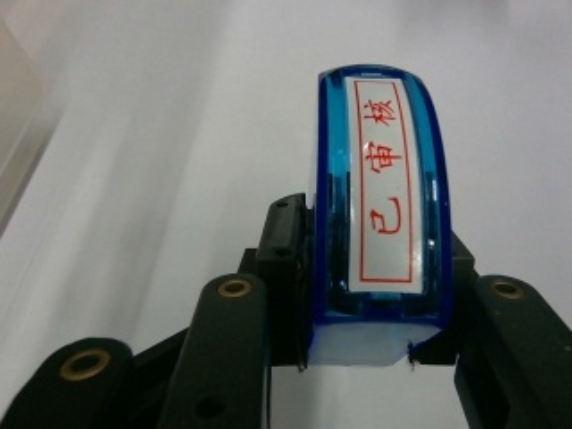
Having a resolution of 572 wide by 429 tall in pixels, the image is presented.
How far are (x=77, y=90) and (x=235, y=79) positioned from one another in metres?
0.078

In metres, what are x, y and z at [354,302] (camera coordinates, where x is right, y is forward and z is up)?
(0.012, 0.068, -0.016)

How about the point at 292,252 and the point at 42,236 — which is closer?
the point at 292,252

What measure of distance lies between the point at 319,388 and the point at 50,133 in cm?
16.5

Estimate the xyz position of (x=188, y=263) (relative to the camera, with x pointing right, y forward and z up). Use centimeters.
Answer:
(-3.9, 16.0, -2.0)

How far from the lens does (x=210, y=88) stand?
0.201m

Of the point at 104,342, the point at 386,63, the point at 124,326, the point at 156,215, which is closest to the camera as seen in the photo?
the point at 104,342

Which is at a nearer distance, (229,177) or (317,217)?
(317,217)

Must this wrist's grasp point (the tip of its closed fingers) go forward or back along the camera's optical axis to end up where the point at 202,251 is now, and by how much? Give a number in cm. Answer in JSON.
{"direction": "forward", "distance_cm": 5.0}

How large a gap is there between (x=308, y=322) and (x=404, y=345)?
21 mm

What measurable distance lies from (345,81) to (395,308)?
0.167 feet

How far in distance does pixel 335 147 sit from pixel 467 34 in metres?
0.198

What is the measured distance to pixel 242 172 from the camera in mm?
179

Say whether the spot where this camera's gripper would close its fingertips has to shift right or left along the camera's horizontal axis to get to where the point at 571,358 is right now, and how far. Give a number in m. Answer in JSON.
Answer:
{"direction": "right", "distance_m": 0.025}

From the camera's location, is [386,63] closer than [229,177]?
No

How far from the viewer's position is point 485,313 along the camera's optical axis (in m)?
0.065

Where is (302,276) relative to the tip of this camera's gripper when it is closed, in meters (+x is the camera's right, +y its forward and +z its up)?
(-0.013, -0.031, -0.005)

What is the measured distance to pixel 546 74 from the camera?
0.209 m

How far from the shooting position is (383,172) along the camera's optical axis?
0.074 meters

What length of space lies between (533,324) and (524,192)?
139 mm

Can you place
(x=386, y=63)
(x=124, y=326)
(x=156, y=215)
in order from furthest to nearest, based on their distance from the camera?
(x=386, y=63) → (x=156, y=215) → (x=124, y=326)

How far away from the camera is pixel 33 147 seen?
0.604 ft

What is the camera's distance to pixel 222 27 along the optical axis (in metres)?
0.221

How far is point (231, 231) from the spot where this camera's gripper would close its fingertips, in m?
0.067

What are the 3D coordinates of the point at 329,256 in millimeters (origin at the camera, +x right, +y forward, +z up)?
(8, 70, -8)

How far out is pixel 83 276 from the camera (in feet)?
0.517

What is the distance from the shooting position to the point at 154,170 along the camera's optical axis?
7.06 inches
